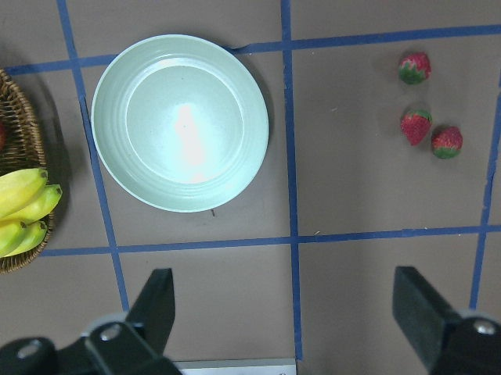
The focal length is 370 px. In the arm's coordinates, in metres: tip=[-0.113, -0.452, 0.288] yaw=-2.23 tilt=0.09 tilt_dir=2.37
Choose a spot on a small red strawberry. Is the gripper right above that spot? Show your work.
Small red strawberry: pixel (416, 121)
Spot straight below the gripper: (274, 147)
Offset right in the picture ≈ 0.154 m
Offset up in the picture ≈ 0.032 m
Picture right, in the arm's axes = (cos(yaw), sin(yaw)) = (cos(-2.23), sin(-2.23)) = (-0.612, -0.790)
Picture up, in the arm's axes = (-sin(yaw), cos(yaw)) = (0.790, -0.612)
Move = offset right × picture right + offset up × picture up = 0.154 × (-0.612, -0.790) + 0.032 × (0.790, -0.612) = (-0.069, -0.141) m
Goal = tip + move = (-0.113, -0.452) + (-0.069, -0.141) = (-0.182, -0.593) m
Length of the move = √((-0.069)² + (-0.141)²) = 0.157 m
Lined up (within 0.02 m)? 0.157 ≥ 0.02, so no
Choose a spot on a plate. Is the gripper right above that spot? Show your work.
Plate: pixel (180, 115)
Spot straight below the gripper: (274, 147)
Offset right in the picture ≈ -0.107 m
Offset up in the picture ≈ 0.041 m
Picture right, in the arm's axes = (cos(yaw), sin(yaw)) = (cos(-2.23), sin(-2.23)) = (-0.612, -0.790)
Picture up, in the arm's axes = (-sin(yaw), cos(yaw)) = (0.790, -0.612)
Move = offset right × picture right + offset up × picture up = -0.107 × (-0.612, -0.790) + 0.041 × (0.790, -0.612) = (0.098, 0.059) m
Goal = tip + move = (-0.113, -0.452) + (0.098, 0.059) = (-0.015, -0.393) m
Length of the move = √(0.098² + 0.059²) = 0.114 m
Lined up (within 0.02 m)? 0.114 ≥ 0.02, so no
